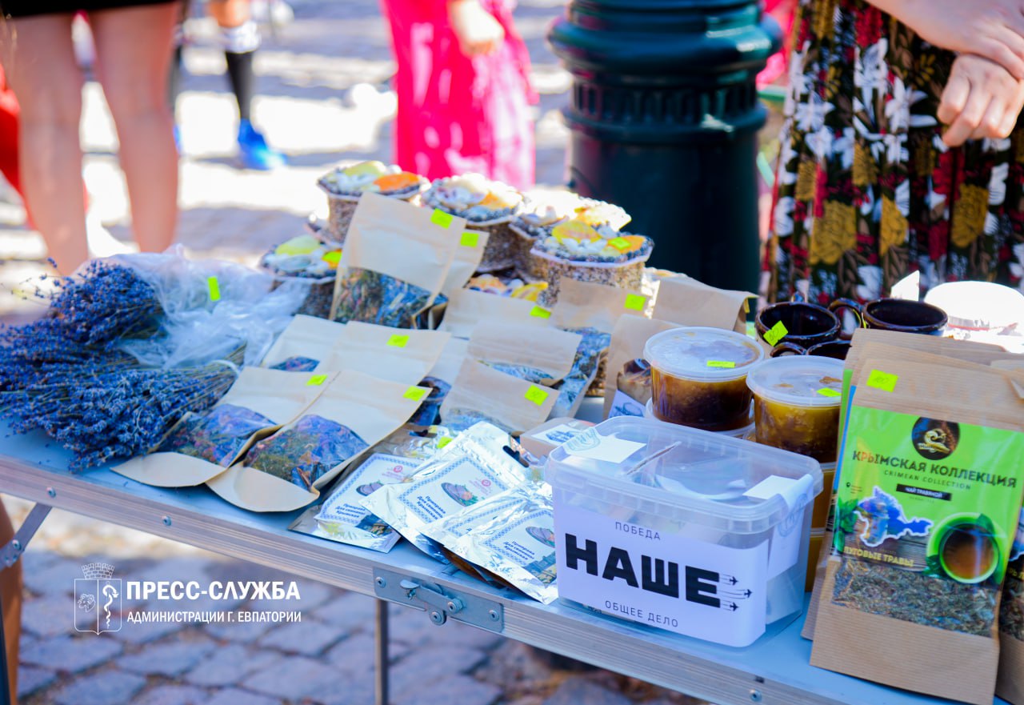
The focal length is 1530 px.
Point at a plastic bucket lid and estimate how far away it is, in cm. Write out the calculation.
Position in the image: (702, 354)
Edges: (643, 350), (764, 355)
Apparent size = sqrt((764 - 643)^2 + (355 - 350)^2) = 121 px
Physical size ≈ 11.5 cm
Distance = focal length * physical size / apparent size = 1530 * 11.5 / 121 = 145.4 cm
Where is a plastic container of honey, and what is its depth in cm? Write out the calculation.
Position in the image: (702, 376)
Edges: (644, 358), (750, 393)
Apparent size = sqrt((750 - 644)^2 + (393 - 358)^2) = 112 px
Physical size ≈ 10.4 cm
Distance = focal length * physical size / apparent size = 1530 * 10.4 / 112 = 142.1 cm
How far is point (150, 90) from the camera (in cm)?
247.9
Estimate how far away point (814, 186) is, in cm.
200.3
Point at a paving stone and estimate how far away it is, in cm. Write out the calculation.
Position in the image: (72, 653)
Edges: (22, 656), (122, 649)
Apparent size = sqrt((122 - 22)^2 + (656 - 649)^2) = 100 px
Physical size ≈ 14.4 cm
Distance = focal length * physical size / apparent size = 1530 * 14.4 / 100 = 220.3 cm
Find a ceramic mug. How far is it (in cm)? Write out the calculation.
Position in the image: (896, 314)
Edges: (829, 306), (946, 322)
Apparent size = sqrt((946 - 829)^2 + (322 - 306)^2) = 118 px
Physical size ≈ 11.3 cm
Distance = focal length * physical size / apparent size = 1530 * 11.3 / 118 = 146.5 cm
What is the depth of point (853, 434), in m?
1.248
